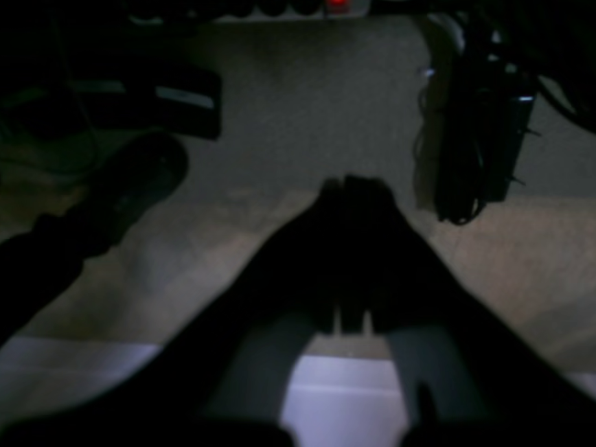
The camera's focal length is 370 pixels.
The point at (x=111, y=312) appears at a camera distance of 44.0 inches.
The segment joining the point at (x=564, y=239) and the point at (x=108, y=90) has a length of 35.2 inches.
Given the point at (x=557, y=320) and the point at (x=564, y=239), the farther one from the lens is the point at (x=557, y=320).
The real-world distance between the point at (x=531, y=196) and the point at (x=557, y=320) is approximately 15.8 inches.
In this image, the depth of the point at (x=108, y=90) is roughly 24.8 inches.
As the crow flies, the point at (x=111, y=312) to the point at (x=76, y=324) is 6.0 inches.
The point at (x=76, y=324) lies at roughly 46.6 inches from the camera.
